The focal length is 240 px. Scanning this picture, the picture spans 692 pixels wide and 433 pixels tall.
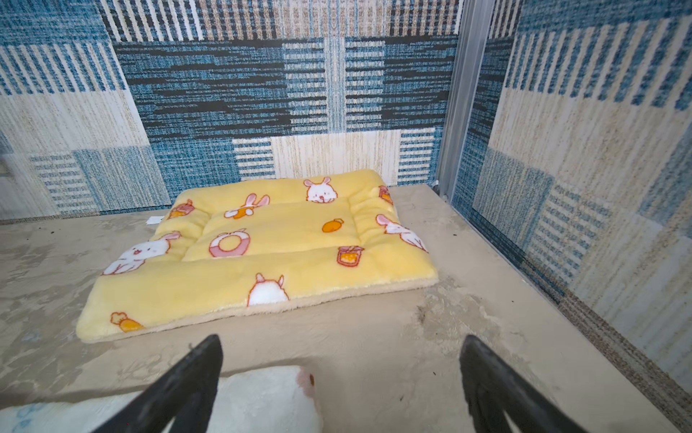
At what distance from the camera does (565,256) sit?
300 millimetres

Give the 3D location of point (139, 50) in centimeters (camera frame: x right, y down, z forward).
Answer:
(-31.4, -23.7, 37.6)

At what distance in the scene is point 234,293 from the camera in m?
0.248

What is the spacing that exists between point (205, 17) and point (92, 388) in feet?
1.466

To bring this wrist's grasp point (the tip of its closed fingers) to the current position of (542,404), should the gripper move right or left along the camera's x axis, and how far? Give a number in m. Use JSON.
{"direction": "right", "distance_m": 0.052}

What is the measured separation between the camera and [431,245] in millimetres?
353

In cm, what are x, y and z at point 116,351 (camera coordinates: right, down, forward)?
(-21.7, 12.2, 23.3)

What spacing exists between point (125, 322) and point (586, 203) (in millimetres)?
490

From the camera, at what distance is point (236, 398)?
0.555ft

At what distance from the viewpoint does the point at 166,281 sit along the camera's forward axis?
25.1 centimetres

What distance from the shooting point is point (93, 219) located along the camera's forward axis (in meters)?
0.432

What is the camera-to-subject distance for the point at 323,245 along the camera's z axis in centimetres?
31.2

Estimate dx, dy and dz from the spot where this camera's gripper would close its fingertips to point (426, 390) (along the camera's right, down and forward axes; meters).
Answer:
(0.069, 0.084, 0.105)

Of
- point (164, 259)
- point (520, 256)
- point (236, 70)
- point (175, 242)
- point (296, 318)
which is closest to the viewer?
point (296, 318)

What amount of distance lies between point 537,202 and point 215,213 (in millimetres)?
474

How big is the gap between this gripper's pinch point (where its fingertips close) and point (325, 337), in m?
0.160

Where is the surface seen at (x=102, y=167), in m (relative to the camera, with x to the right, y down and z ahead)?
(-0.439, -0.080, 0.444)

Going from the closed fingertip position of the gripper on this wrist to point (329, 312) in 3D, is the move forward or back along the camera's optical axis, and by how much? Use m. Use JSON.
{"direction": "forward", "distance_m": 0.169}

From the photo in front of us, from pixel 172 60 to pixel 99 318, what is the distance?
0.360 metres

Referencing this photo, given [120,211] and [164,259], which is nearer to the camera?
[164,259]

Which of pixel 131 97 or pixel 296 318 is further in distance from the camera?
pixel 131 97

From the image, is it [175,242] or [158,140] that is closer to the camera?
[175,242]

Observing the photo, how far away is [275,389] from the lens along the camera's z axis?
17.2 cm

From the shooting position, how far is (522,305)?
265 mm

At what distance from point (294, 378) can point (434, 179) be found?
471 millimetres

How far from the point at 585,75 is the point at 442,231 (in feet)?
0.744

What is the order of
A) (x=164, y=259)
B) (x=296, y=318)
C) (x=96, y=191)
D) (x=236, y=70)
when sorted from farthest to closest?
(x=96, y=191) > (x=236, y=70) > (x=164, y=259) > (x=296, y=318)
